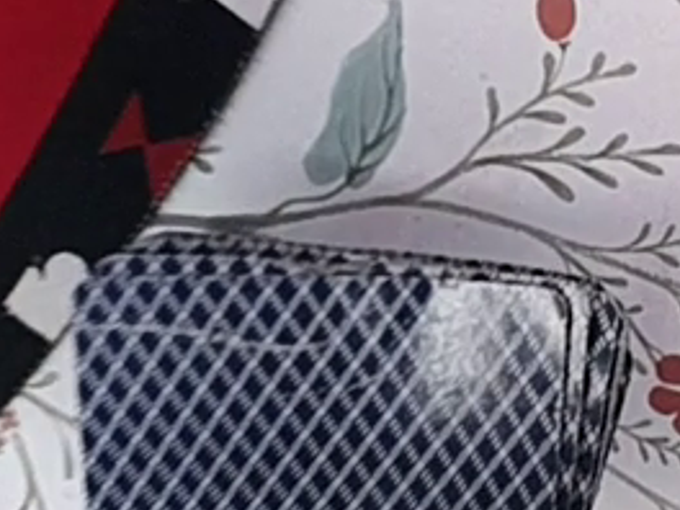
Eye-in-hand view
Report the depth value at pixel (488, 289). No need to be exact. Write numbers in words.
Ten centimetres.
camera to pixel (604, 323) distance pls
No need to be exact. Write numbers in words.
Ten centimetres.
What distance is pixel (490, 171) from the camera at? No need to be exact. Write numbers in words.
Thirteen centimetres.
